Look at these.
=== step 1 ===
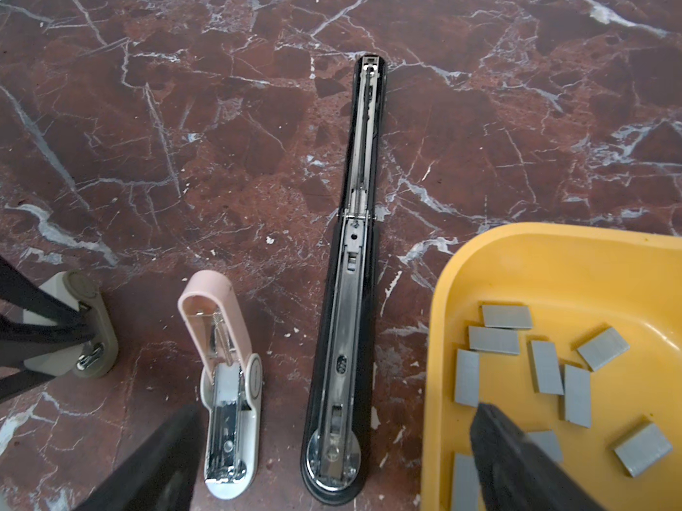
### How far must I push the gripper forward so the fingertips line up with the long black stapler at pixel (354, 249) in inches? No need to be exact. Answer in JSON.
{"result_in": 4}

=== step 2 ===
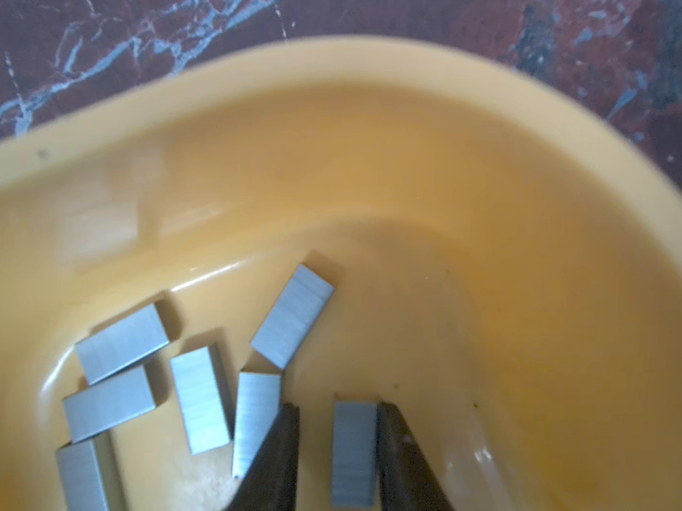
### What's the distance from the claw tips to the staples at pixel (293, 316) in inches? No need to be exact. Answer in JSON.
{"result_in": 1}

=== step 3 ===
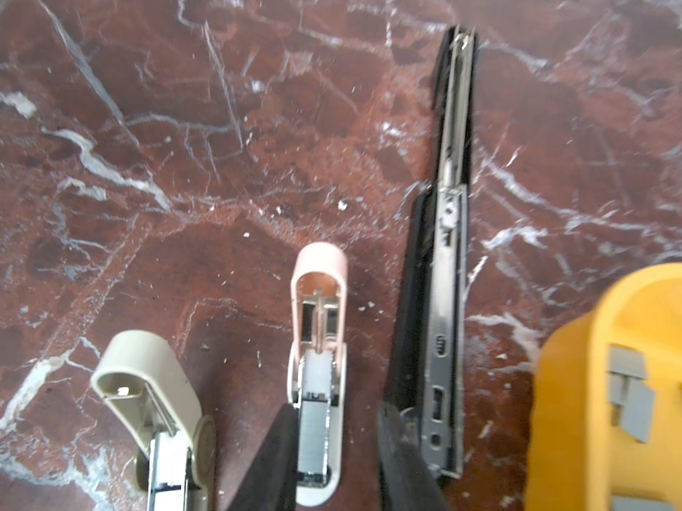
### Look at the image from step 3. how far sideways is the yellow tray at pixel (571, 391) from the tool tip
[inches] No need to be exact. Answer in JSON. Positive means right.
{"right_in": 4}

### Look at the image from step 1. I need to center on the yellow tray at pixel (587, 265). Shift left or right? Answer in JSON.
{"result": "right"}

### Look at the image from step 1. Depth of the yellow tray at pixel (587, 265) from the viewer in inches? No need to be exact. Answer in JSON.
{"result_in": 7}

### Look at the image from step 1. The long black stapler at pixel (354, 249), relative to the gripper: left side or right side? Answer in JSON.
{"result": "right"}

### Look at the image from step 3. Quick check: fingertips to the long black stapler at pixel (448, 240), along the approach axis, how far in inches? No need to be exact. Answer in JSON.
{"result_in": 4}

